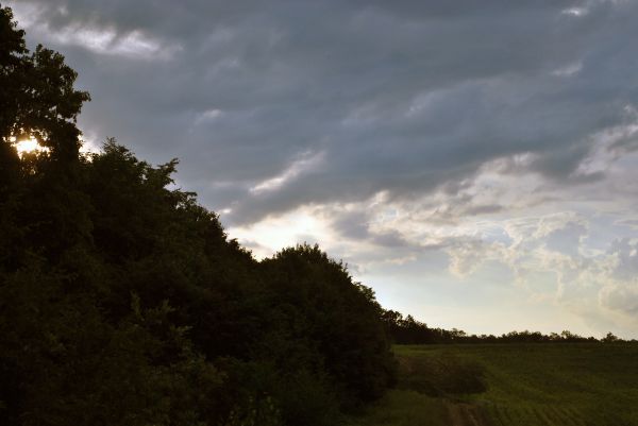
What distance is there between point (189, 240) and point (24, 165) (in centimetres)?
1949

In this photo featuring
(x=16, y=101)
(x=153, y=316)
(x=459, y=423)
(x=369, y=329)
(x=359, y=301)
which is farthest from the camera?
(x=359, y=301)

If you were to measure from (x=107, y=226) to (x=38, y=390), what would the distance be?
831 inches

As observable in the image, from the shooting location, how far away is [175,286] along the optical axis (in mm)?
24000

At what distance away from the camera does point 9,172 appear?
1778 centimetres

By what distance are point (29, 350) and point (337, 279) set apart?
32.5 m

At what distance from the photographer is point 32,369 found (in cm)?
995

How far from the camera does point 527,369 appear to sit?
7456 cm

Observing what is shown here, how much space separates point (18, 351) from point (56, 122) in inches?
571

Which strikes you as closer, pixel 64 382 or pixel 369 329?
pixel 64 382

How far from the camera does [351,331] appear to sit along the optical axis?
3356cm

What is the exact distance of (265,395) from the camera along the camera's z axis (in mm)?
19859

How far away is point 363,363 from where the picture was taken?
111 feet

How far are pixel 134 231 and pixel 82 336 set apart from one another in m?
21.2

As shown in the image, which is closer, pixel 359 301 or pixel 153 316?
pixel 153 316

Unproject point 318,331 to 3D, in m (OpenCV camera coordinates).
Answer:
(-0.03, 6.07, 31.55)

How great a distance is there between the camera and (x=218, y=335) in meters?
24.3

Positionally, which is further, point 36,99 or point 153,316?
point 36,99

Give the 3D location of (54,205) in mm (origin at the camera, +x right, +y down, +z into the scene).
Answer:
(-8836, -249, 20703)

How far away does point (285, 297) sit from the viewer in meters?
31.4

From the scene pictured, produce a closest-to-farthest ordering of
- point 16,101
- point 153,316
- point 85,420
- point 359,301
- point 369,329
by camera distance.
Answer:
point 85,420
point 153,316
point 16,101
point 369,329
point 359,301

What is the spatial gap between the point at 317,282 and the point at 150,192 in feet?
35.2

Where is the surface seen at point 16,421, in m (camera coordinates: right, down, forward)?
(-4.72, 3.25, 9.66)
